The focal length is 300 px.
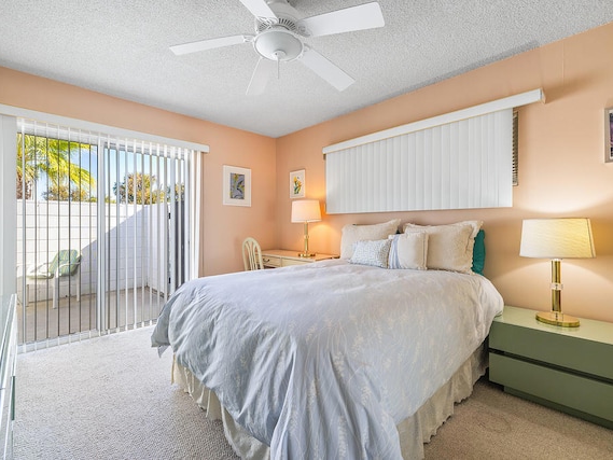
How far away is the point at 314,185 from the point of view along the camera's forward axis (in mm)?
4087

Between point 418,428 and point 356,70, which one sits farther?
point 356,70

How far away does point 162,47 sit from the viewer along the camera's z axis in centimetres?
227

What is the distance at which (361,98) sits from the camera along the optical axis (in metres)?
3.24

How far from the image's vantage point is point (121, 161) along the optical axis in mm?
3171

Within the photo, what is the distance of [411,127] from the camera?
297cm

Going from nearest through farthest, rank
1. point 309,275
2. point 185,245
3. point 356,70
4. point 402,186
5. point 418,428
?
point 418,428 < point 309,275 < point 356,70 < point 402,186 < point 185,245

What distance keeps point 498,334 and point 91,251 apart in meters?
3.71

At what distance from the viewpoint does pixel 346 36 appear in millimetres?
2144

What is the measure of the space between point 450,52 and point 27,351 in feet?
14.6

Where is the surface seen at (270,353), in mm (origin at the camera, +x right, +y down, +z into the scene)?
(-142, 496, 1191)

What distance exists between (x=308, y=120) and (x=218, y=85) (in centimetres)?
133

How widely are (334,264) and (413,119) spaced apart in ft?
5.65

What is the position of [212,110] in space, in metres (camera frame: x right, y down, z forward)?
(-1.11, -1.41, 3.51)

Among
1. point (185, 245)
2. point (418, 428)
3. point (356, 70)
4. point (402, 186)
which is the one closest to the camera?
point (418, 428)

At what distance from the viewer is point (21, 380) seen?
2.20 m

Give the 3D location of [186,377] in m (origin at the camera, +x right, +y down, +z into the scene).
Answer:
(-0.80, 0.98, 1.98)

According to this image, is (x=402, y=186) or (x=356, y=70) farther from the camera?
(x=402, y=186)

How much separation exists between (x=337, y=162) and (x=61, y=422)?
3.35 meters

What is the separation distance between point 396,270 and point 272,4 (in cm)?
191

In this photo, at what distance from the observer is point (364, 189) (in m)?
3.44

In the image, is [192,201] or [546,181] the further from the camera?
[192,201]

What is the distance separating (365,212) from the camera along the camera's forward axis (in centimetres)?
348
